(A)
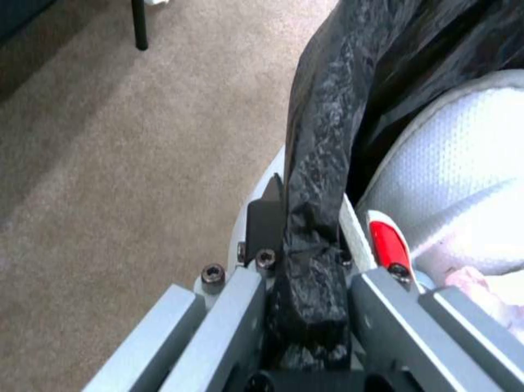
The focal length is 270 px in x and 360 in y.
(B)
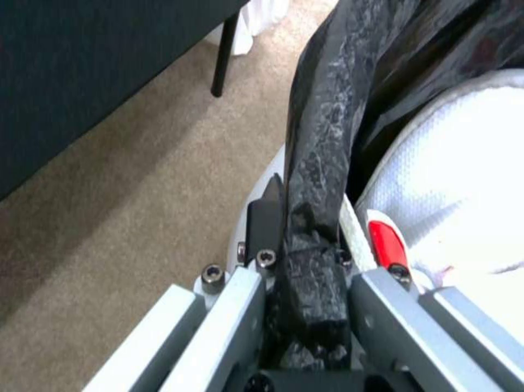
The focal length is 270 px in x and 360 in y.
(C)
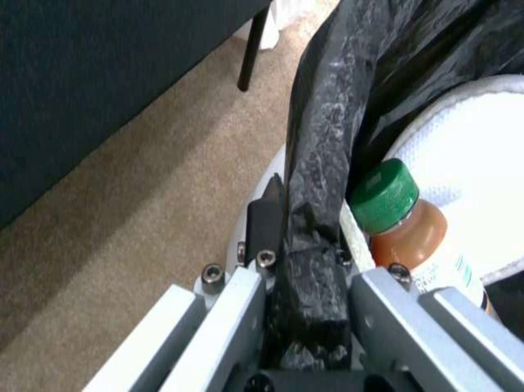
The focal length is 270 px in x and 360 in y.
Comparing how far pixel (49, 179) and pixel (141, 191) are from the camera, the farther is pixel (141, 191).
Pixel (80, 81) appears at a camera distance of 7.7 in.
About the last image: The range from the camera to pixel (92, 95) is 8.4 in.
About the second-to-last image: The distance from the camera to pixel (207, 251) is 17.8 in.
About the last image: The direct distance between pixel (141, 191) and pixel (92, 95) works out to 9.4 in.
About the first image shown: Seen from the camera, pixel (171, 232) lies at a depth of 17.7 in.
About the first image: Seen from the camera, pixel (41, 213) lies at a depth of 15.8 in.
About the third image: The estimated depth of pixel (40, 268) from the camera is 14.0 in.
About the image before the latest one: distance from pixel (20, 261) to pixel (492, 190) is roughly 20.2 in
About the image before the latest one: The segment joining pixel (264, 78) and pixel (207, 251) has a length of 14.5 in.
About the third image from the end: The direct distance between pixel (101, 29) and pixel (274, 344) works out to 26.4 in.
